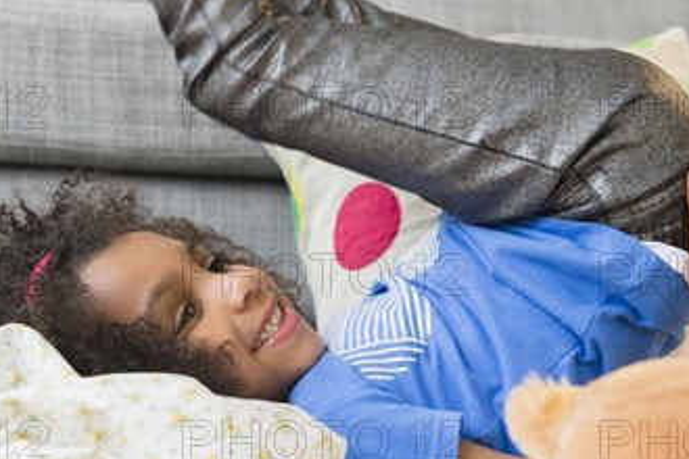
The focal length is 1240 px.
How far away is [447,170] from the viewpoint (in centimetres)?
112

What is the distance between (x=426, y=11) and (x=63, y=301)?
101cm

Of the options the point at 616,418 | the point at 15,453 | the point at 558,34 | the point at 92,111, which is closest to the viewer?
the point at 616,418

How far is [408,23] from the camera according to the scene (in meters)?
1.30

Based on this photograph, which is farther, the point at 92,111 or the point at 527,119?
the point at 92,111

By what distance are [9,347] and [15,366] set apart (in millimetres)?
16

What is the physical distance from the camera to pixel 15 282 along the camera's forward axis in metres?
1.18

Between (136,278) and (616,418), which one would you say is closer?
(616,418)

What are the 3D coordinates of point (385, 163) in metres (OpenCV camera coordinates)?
(0.04, -0.06, 1.14)

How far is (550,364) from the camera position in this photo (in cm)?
110

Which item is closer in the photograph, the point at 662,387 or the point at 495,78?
the point at 662,387

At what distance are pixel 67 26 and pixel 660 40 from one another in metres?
0.73

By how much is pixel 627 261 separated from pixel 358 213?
0.41 m

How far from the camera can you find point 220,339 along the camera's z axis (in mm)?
1120

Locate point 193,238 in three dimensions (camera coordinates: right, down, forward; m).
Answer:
(-0.16, 0.01, 1.33)

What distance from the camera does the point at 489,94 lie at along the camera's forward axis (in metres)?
1.09

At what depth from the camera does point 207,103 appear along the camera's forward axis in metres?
1.16

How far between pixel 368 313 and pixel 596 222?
25cm

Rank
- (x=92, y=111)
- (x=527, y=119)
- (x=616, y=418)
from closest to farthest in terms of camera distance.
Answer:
1. (x=616, y=418)
2. (x=527, y=119)
3. (x=92, y=111)

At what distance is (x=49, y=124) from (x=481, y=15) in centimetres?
81

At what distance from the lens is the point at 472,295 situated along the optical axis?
3.82 ft

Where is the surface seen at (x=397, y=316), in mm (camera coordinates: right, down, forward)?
(51, 82, 1186)

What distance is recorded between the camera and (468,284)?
3.85 feet
